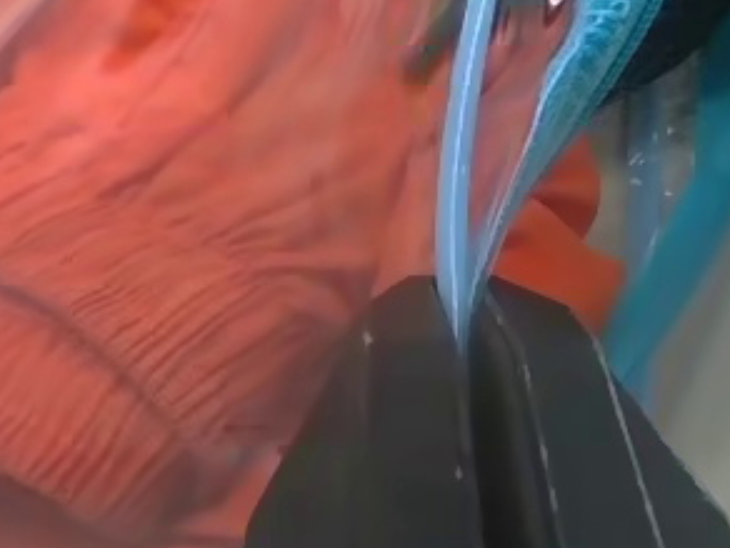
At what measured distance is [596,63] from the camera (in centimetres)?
9.4

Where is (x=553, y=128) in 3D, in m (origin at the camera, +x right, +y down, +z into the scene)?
(0.018, -0.014, 0.094)

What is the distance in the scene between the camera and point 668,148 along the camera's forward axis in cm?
19.2

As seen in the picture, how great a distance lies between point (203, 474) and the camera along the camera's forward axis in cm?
12.8

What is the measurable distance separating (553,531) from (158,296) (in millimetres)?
82

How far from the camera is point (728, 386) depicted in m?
0.17

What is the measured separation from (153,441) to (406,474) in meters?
0.07

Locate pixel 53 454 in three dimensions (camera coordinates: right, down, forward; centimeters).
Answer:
(-3.9, 2.3, 12.6)

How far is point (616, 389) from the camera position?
0.234ft

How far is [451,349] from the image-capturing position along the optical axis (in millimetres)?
76

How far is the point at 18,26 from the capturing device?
17.9 centimetres

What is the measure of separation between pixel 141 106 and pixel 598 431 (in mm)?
106

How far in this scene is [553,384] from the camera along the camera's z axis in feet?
0.23

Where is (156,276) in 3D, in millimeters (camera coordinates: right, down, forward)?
(-28, 0, 134)

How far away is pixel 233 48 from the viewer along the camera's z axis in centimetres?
15.7

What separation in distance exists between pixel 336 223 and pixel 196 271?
0.81 inches
